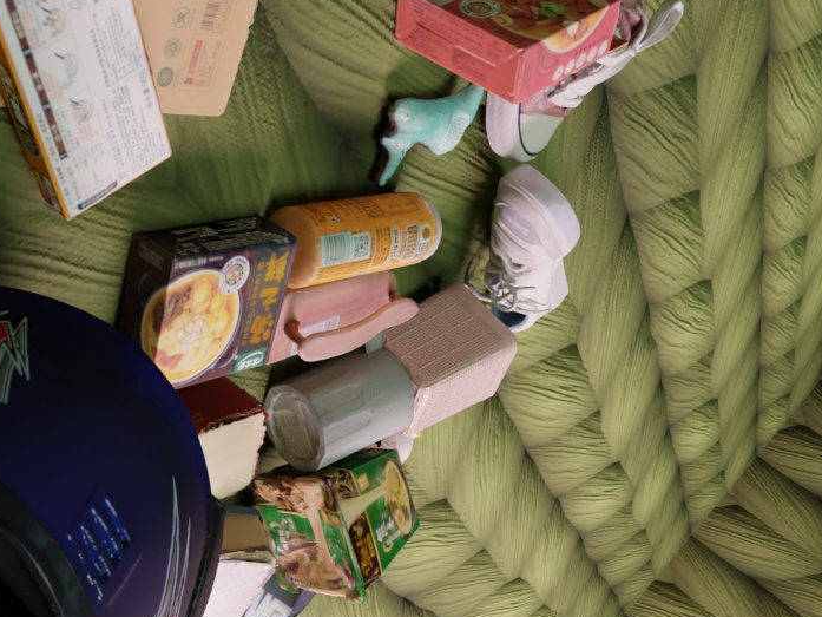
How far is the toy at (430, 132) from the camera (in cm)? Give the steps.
Endpoints: (374, 181), (484, 91)
Physical size ~ 10.7 cm
Size in pixels = sqrt((484 - 374)**2 + (181 - 91)**2) = 142 px
Focal length ~ 1080 px
Depth = focal length * physical size / size in pixels = 1080 * 10.7 / 142 = 81.4 cm
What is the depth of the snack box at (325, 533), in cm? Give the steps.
Endpoints: (259, 516), (417, 516)
Physical size ~ 13.9 cm
Size in pixels = 417 - 259 = 158 px
Depth = focal length * physical size / size in pixels = 1080 * 13.9 / 158 = 95.0 cm
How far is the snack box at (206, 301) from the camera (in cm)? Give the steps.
Endpoints: (120, 298), (284, 298)
Physical size ~ 11.3 cm
Size in pixels = 284 - 120 = 164 px
Depth = focal length * physical size / size in pixels = 1080 * 11.3 / 164 = 74.4 cm
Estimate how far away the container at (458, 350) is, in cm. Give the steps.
Endpoints: (465, 285), (406, 433)
Physical size ~ 14.5 cm
Size in pixels = sqrt((465 - 406)**2 + (433 - 285)**2) = 159 px
Depth = focal length * physical size / size in pixels = 1080 * 14.5 / 159 = 98.5 cm
